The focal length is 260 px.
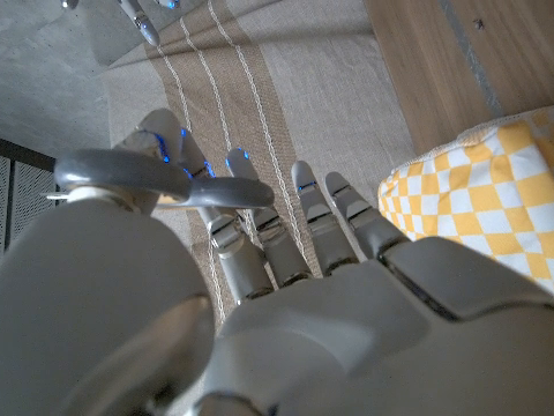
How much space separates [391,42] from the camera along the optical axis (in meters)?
0.54

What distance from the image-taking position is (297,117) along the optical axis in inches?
25.61

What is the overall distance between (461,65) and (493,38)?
0.207 ft

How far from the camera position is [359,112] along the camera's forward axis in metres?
0.61

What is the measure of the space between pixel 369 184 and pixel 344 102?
194 millimetres

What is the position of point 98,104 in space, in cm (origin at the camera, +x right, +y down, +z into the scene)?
(-75.7, -40.1, 106.5)

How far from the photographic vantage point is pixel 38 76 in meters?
0.89

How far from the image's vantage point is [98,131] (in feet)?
3.95

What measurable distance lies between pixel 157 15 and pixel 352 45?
2.064 feet

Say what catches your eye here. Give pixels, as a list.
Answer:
- grey scissor handle (162, 179)

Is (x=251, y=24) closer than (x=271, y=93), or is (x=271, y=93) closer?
(x=271, y=93)

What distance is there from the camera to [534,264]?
208mm

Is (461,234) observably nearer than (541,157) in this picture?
No

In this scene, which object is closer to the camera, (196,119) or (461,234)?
(461,234)

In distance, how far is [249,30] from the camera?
29.97 inches

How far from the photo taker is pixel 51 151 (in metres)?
1.25

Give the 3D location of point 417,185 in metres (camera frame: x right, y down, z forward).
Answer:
(0.149, -0.022, 0.283)

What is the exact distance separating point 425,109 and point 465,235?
302mm
